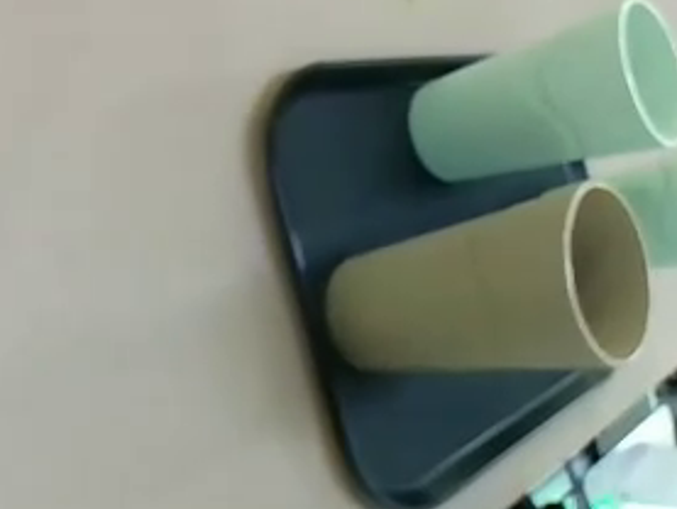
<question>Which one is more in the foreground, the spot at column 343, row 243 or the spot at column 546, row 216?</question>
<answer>the spot at column 546, row 216</answer>
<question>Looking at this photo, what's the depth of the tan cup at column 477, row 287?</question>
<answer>15.8 in</answer>
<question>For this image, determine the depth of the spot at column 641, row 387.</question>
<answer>29.4 in</answer>
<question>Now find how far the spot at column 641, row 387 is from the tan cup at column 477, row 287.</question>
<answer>16.2 in</answer>
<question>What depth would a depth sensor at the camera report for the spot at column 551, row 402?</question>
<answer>24.7 in</answer>
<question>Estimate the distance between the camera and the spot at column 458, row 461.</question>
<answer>21.5 in</answer>
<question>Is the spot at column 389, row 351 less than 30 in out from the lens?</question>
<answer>yes</answer>
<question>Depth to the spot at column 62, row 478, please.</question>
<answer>14.1 in</answer>
